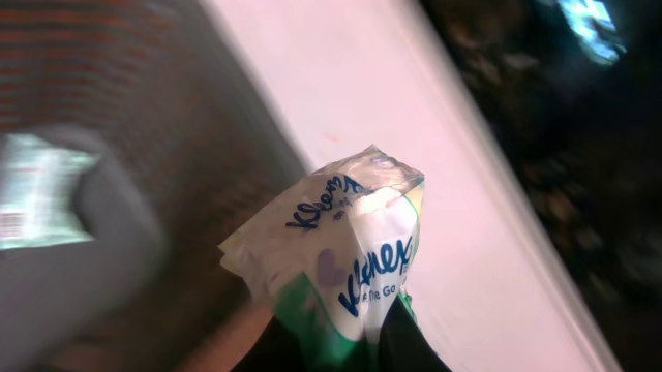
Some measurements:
Operator: For my depth test, please say which of pixel 510,167 and pixel 327,149 is the farther object.
Robot: Pixel 327,149
Operator: Depth order question: does pixel 180,191 come after pixel 513,135 going away from the camera? Answer yes or no.
Robot: No
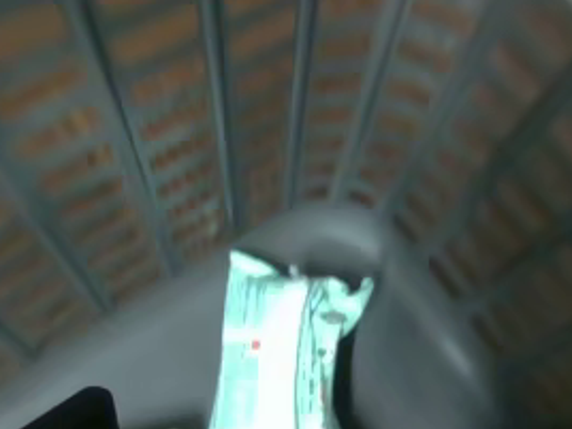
Operator: For my depth test, please say which of pixel 528,334 and pixel 259,13 is the farther object.
Robot: Pixel 528,334
Operator: Depth order question: does pixel 432,227 come after pixel 474,180 going away from the camera? Answer yes or no.
Robot: Yes
